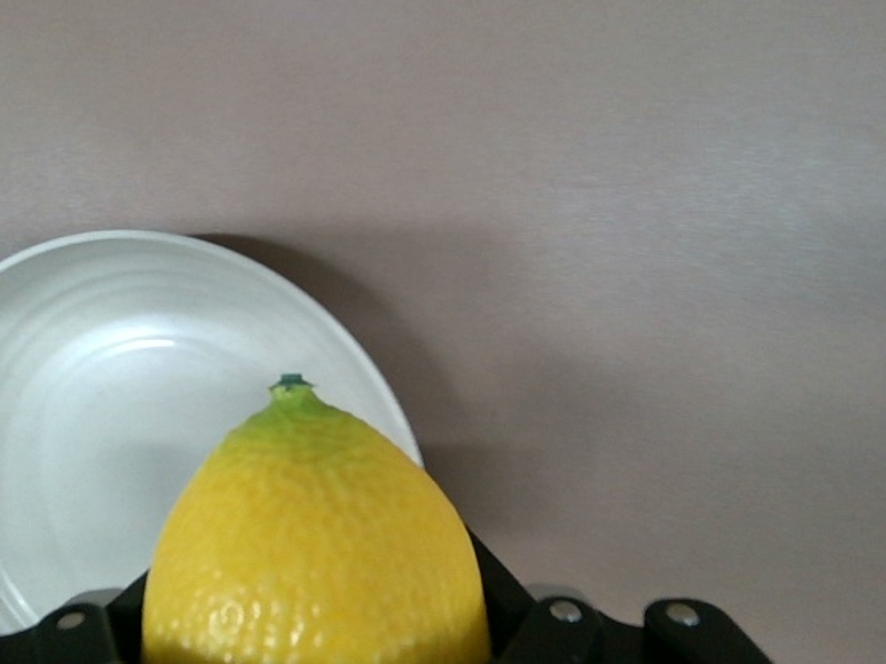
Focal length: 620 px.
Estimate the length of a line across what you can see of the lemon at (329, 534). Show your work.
Real size: about 5.8 cm
Edge pixels: (162, 534), (467, 534)
Size in the image = 467 - 162 = 305 px
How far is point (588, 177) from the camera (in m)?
0.207
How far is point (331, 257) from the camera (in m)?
0.222
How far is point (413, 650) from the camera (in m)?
0.099
